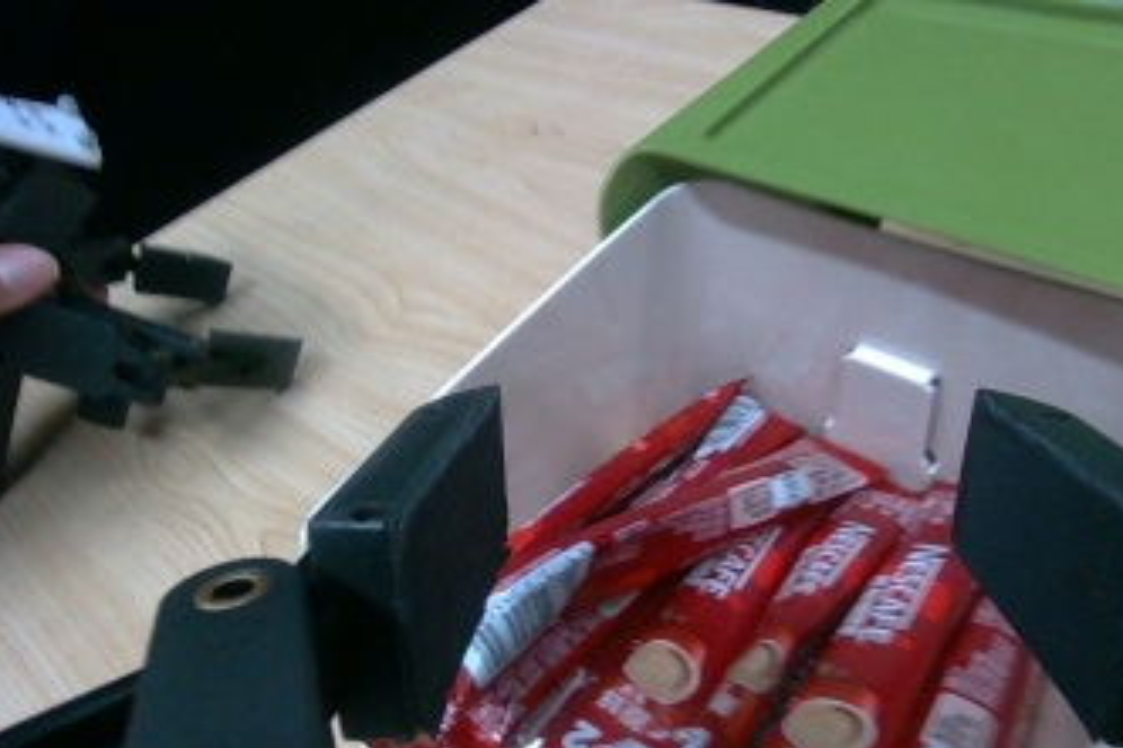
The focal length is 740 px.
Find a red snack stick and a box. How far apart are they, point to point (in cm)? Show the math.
Red snack stick: pixel (867, 526), depth ≈ 18.8 cm
Box: pixel (989, 194), depth ≈ 16.0 cm
Gap in the image plane ≈ 7.9 cm
Depth gap = 18.8 - 16.0 = 2.8 cm
Distance = √(gap in the image plane² + depth gap²) = √(7.9² + 2.8²) = 8.4 cm
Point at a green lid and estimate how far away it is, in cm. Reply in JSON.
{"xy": [1101, 143], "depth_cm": 16.8}
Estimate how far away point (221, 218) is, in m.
0.443
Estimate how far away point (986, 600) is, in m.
0.169
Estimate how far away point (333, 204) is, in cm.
43.6
